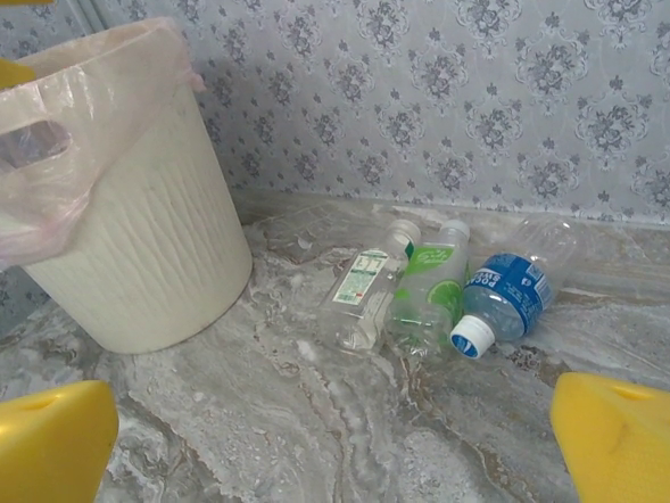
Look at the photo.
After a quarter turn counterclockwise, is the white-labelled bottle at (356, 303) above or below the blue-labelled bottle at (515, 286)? below
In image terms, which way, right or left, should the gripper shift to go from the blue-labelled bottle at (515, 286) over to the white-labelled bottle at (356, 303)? left
